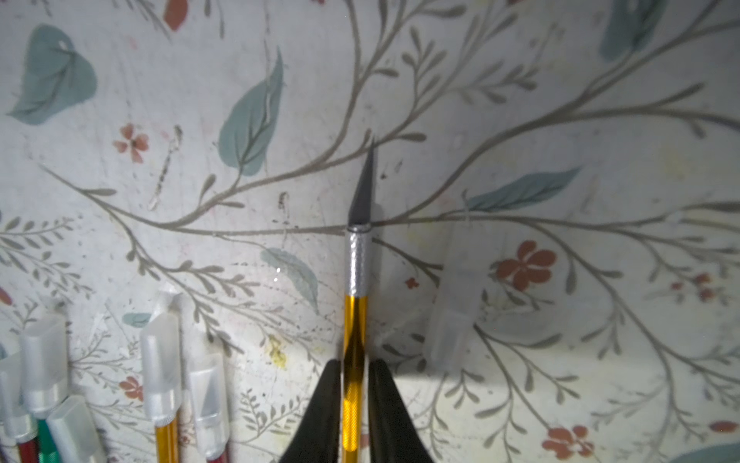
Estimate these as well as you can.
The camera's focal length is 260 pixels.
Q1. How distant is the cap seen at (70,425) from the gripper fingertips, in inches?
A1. 5.4 in.

